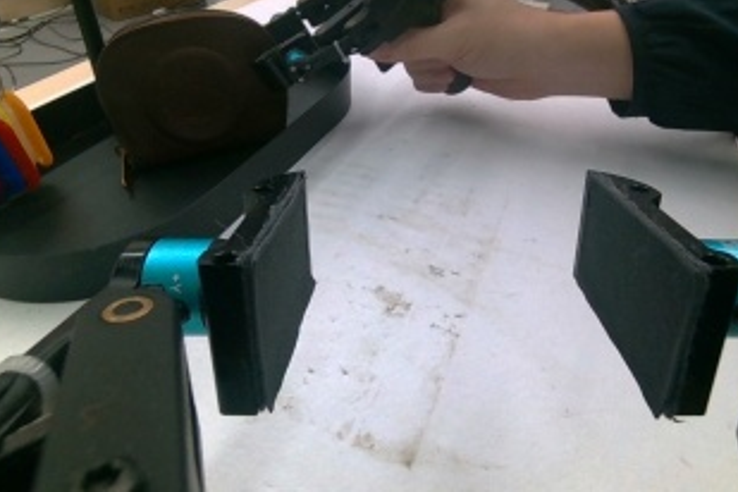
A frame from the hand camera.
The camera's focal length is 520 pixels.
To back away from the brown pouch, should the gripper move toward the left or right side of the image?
Right.

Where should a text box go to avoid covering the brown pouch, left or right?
Right.

